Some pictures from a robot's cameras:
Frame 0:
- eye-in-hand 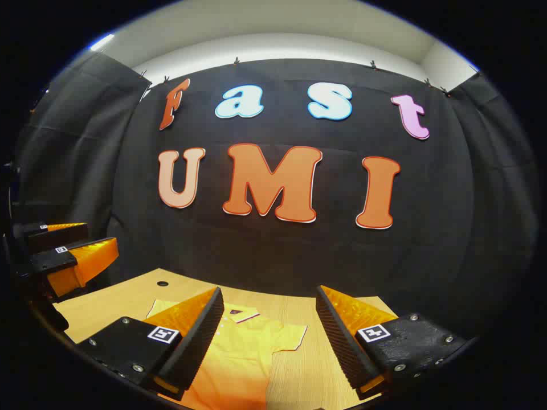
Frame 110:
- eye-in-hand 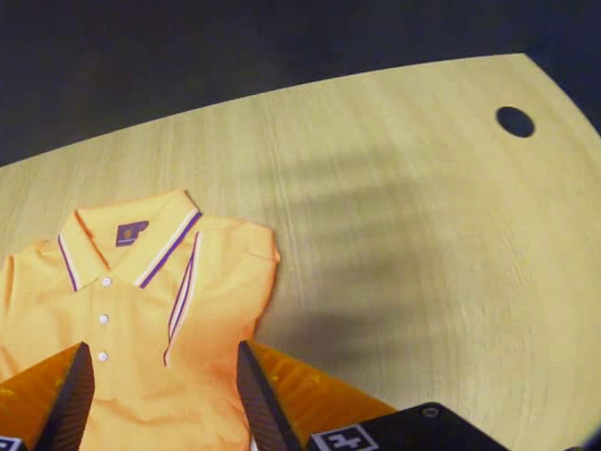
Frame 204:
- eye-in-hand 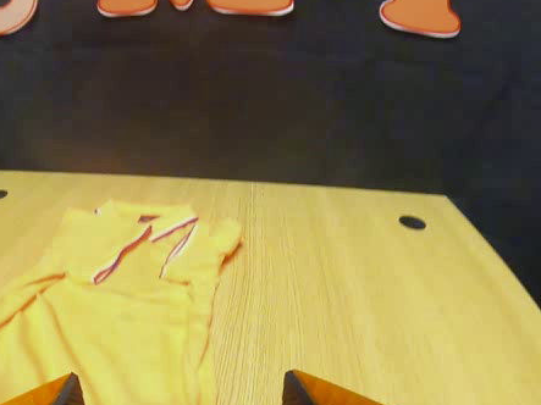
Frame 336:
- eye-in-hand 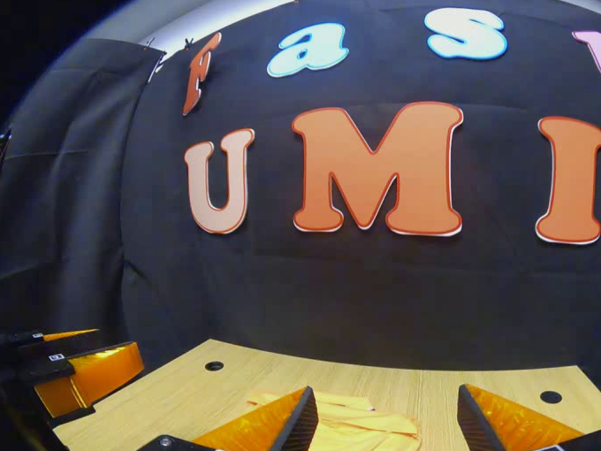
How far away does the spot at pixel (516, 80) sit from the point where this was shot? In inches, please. 15 inches
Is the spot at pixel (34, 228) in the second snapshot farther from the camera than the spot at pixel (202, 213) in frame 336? No
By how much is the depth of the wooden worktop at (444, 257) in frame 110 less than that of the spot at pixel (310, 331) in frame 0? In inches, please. 4 inches
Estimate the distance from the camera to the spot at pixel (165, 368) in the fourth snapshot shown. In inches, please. 24 inches
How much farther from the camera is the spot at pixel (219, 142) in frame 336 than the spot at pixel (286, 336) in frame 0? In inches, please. 13 inches
